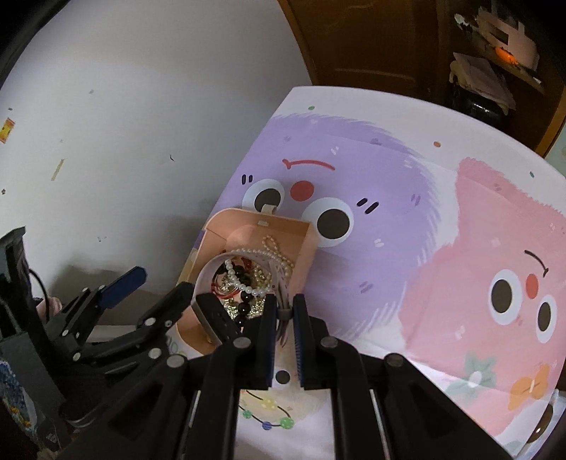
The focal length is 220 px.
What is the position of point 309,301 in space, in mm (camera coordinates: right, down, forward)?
(29, 64, 235)

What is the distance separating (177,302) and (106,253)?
64.6cm

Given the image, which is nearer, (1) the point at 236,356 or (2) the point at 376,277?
(1) the point at 236,356

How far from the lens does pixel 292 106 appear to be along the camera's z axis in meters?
0.36

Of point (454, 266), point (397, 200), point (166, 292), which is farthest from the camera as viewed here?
point (166, 292)

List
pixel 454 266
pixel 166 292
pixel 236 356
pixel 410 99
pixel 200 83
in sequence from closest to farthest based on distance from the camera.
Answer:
pixel 236 356 → pixel 454 266 → pixel 410 99 → pixel 200 83 → pixel 166 292

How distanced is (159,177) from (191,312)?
0.59m

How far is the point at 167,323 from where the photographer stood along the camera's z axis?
118 millimetres

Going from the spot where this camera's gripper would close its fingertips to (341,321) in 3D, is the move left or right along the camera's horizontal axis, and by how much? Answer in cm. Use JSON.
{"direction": "right", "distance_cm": 6.1}

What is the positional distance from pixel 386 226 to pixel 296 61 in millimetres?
1335

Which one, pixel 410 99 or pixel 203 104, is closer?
pixel 410 99

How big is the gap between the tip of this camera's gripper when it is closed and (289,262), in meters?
0.12

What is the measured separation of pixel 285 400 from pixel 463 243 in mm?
277

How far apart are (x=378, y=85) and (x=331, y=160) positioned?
49.81 inches

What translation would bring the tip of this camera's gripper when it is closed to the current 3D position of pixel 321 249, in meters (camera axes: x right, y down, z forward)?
(0.043, -0.030, 0.120)

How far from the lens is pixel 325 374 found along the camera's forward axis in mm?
66

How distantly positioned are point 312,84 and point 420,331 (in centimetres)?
160.6

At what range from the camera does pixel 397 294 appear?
20.4 centimetres

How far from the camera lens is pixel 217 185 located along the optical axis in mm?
891

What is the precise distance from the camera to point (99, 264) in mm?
516

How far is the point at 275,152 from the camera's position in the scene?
326 mm

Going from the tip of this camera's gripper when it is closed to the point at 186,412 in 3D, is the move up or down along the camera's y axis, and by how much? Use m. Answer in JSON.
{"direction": "down", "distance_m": 0.017}

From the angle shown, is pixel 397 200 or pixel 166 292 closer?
pixel 397 200

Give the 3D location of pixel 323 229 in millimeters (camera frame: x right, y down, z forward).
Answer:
(48, -17, 257)

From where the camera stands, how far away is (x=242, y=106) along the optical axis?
82.6 cm

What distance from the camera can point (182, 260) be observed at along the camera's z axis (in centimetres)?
85.0

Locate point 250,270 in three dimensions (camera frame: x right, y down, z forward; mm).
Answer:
(-39, 32, 251)
